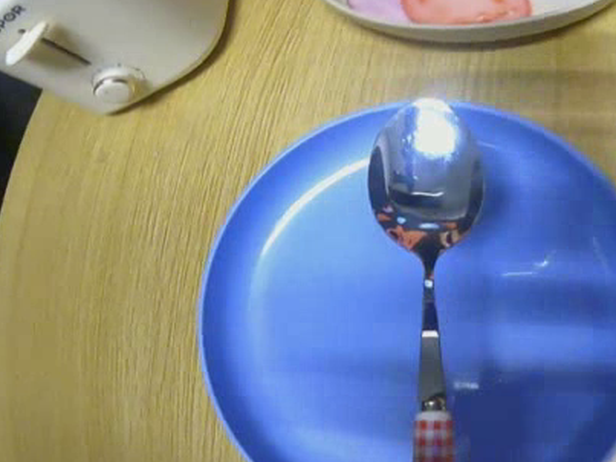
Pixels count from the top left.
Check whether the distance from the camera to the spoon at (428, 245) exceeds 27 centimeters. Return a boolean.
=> False
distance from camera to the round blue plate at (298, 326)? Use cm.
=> 24.5 centimeters.
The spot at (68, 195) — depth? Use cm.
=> 37.3 centimeters.
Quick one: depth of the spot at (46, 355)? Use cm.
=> 35.1 centimeters.
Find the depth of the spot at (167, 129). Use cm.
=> 33.7 centimeters.
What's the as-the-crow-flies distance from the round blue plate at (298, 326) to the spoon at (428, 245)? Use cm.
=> 10.4 centimeters.
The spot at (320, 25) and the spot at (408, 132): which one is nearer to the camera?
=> The spot at (408, 132).
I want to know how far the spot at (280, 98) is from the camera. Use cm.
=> 30.0 centimeters.
